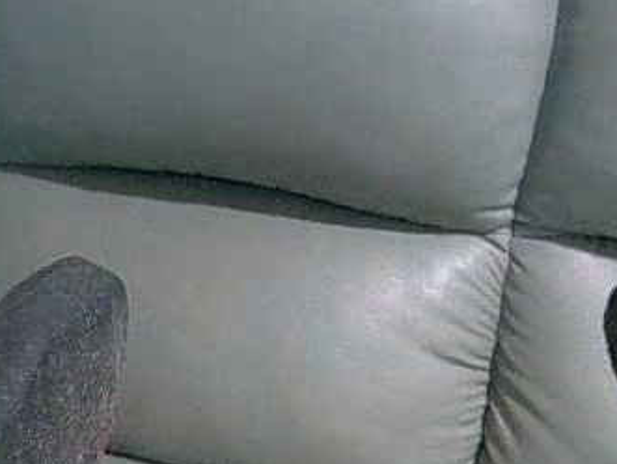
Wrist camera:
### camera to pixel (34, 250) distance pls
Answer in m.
about 0.649m

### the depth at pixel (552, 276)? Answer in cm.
about 64.3cm

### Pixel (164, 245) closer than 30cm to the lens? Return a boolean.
false

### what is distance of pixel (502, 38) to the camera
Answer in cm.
about 58.7cm

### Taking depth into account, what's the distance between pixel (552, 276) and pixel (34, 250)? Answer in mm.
about 443mm

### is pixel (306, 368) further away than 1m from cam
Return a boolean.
false

